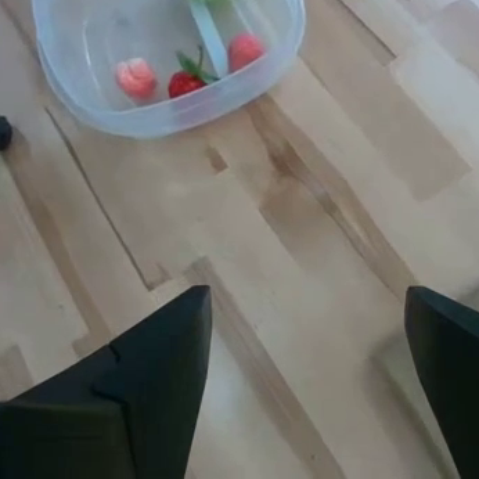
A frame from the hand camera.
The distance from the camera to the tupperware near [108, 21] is 352 mm.
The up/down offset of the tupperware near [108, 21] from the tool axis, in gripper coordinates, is 87 mm up.
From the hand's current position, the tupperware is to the left.
